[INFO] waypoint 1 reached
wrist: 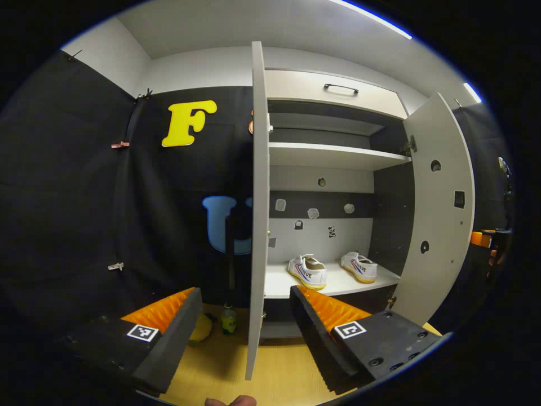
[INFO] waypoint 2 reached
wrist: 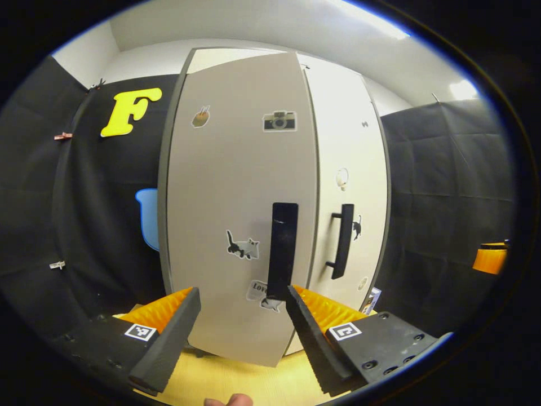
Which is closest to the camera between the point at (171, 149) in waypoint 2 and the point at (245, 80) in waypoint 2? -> The point at (245, 80) in waypoint 2 sits closer.
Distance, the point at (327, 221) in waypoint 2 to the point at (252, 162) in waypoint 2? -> That's roughly 13.0 centimetres.
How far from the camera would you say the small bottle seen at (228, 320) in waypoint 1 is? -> Depth: 56.1 centimetres.
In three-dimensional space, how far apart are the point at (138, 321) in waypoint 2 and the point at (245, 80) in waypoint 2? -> approx 36.9 centimetres
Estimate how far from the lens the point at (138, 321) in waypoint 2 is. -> 6.2 centimetres, roughly.
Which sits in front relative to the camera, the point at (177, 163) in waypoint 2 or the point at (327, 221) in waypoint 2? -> The point at (327, 221) in waypoint 2 is closer.
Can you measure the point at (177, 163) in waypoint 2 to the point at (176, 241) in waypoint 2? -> About 16.1 centimetres, straight-line.
